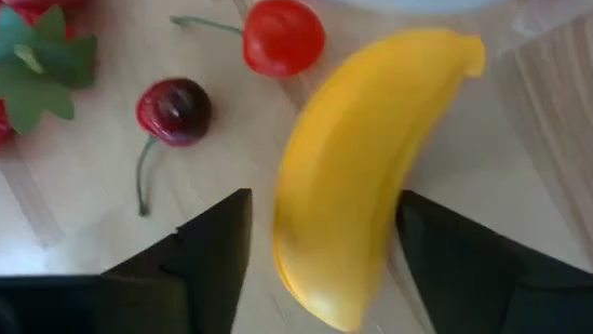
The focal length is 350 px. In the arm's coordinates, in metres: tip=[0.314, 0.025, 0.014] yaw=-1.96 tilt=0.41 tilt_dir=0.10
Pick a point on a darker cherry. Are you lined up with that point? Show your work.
Darker cherry: at (174, 110)
Where the gripper would land: (326, 203)
Gap right in the picture: about -0.045 m
Gap up in the picture: about 0.029 m
Picture right, in the arm's axes = (cos(yaw), sin(yaw)) = (cos(-1.96), sin(-1.96)) = (-0.379, -0.925)
Picture up, in the arm's axes = (-sin(yaw), cos(yaw)) = (0.925, -0.379)
Move = gap right * picture right + gap up * picture up = -0.045 * (-0.379, -0.925) + 0.029 * (0.925, -0.379) = (0.044, 0.031) m
Goal = tip + move = (0.314, 0.025) + (0.044, 0.031) = (0.358, 0.056) m
Distance to move = sqrt(0.044^2 + 0.031^2) = 0.054 m
Lined up (within 0.02 m)? 0.054 >= 0.02, so no
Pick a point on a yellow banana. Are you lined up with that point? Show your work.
Yellow banana: at (361, 165)
Where the gripper would land: (326, 203)
Gap right in the picture: about 0.011 m
Gap up in the picture: about 0.013 m
Picture right, in the arm's axes = (cos(yaw), sin(yaw)) = (cos(-1.96), sin(-1.96)) = (-0.379, -0.925)
Picture up, in the arm's axes = (-sin(yaw), cos(yaw)) = (0.925, -0.379)
Move = gap right * picture right + gap up * picture up = 0.011 * (-0.379, -0.925) + 0.013 * (0.925, -0.379) = (0.008, -0.015) m
Goal = tip + move = (0.314, 0.025) + (0.008, -0.015) = (0.322, 0.010) m
Distance to move = sqrt(0.008^2 + (-0.015)^2) = 0.017 m
Lined up (within 0.02 m)? 0.017 < 0.02, so yes
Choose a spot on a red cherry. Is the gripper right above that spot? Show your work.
Red cherry: at (283, 36)
Where the gripper would land: (326, 203)
Gap right in the picture: about -0.011 m
Gap up in the picture: about 0.051 m
Picture right, in the arm's axes = (cos(yaw), sin(yaw)) = (cos(-1.96), sin(-1.96)) = (-0.379, -0.925)
Picture up, in the arm's axes = (-sin(yaw), cos(yaw)) = (0.925, -0.379)
Move = gap right * picture right + gap up * picture up = -0.011 * (-0.379, -0.925) + 0.051 * (0.925, -0.379) = (0.051, -0.009) m
Goal = tip + move = (0.314, 0.025) + (0.051, -0.009) = (0.365, 0.016) m
Distance to move = sqrt(0.051^2 + (-0.009)^2) = 0.052 m
Lined up (within 0.02 m)? 0.052 >= 0.02, so no
